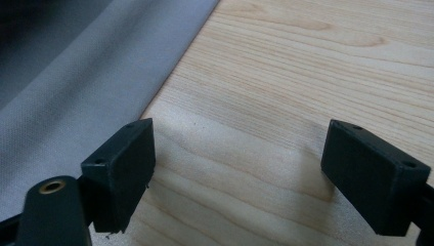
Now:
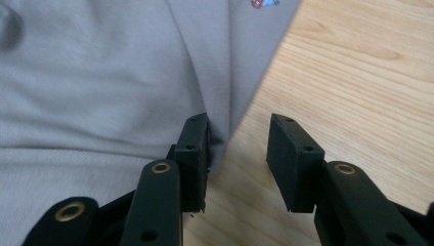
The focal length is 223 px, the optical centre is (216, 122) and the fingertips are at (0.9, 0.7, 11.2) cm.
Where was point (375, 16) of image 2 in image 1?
out of view
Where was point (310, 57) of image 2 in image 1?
[243, 33]
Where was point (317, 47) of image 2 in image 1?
[250, 24]
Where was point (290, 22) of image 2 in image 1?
[219, 5]
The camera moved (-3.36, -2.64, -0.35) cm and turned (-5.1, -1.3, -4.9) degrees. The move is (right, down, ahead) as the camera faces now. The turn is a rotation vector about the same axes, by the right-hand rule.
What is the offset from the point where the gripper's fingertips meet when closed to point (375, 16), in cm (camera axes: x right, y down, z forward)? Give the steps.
Match in image 1: out of view, so can't triangulate
Depth: about 15.4 cm
Right of the camera = (x - centre x) * depth / focal length = (375 - 216) * 15.4 / 223 = 11.0 cm
Down from the camera = (y - centre y) * depth / focal length = (16 - 122) * 15.4 / 223 = -7.3 cm
From the fingertips = (right, down, depth) - fingertips = (11.0, -7.3, 15.4) - (0.9, 0.7, 11.2) = (10.1, -8.0, 4.2) cm
Between the fingers? no
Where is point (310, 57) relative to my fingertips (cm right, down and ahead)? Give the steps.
Match in image 1: (243, 33)
Lens distortion: small
Without the rotation = (243, 33) rotated by (5.1, 1.3, 4.9) degrees = (258, 12)
Parallax in x = 258 - 310 = -52 px
Pixels from centre = 258 - 216 = 42 px
Depth = (focal length * move right - pixels from centre * move ahead) / parallax = (223 * (-3.36) - 42 * (-0.35)) / (-52) = (-749.28 - (-14.7)) / (-52) = -734.58 / (-52) = 14.1 cm
Right of the camera = (x - centre x) * depth / focal length = (310 - 216) * 14.1 / 223 = 5.9 cm
Down from the camera = (y - centre y) * depth / focal length = (57 - 122) * 14.1 / 223 = -4.1 cm
From the fingertips = (right, down, depth) - fingertips = (5.9, -4.1, 14.1) - (0.9, 0.7, 11.2) = (5.0, -4.8, 2.9) cm
Between the fingers? no
